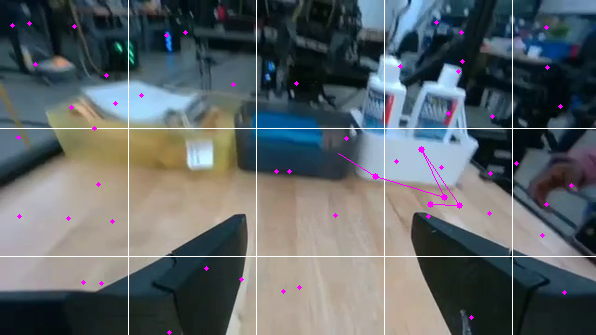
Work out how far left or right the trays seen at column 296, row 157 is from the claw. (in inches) left by 0.7 inches
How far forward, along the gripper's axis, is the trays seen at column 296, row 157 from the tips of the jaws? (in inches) 13.6 inches
